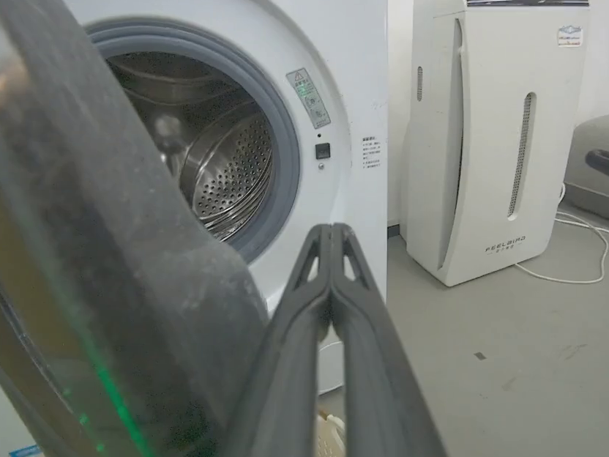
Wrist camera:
The spot at pixel <431, 307> is at a depth of 0.894 m.
The depth of the spot at pixel <340, 42> is 0.428 m.
The spot at pixel <254, 39> is at a depth of 0.417 m.
The direct distance between the spot at pixel <340, 42> and the spot at pixel <367, 86> works out to 0.067 m.
The photo places the spot at pixel <2, 402> at a depth of 0.489 m.
The photo places the spot at pixel <208, 202> at a depth of 0.530 m.
